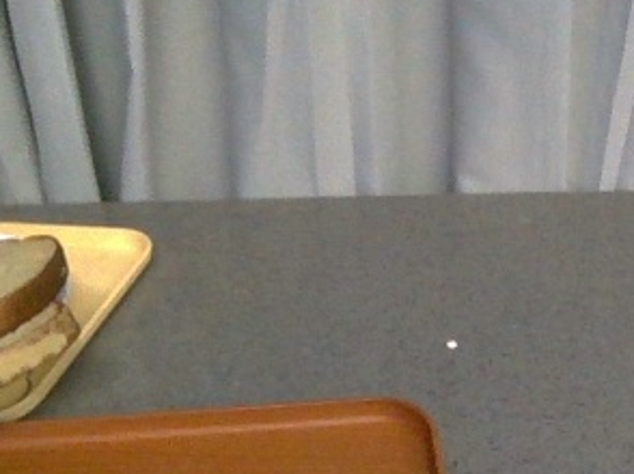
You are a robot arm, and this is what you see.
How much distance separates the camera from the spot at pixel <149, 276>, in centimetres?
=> Approximately 63.6 cm
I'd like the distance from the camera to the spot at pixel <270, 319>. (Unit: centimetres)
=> Approximately 57.4 cm
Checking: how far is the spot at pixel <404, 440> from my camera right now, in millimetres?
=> Approximately 453 mm
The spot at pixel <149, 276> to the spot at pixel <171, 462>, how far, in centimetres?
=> Approximately 20.7 cm
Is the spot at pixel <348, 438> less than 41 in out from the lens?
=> Yep
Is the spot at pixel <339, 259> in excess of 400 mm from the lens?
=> Yep
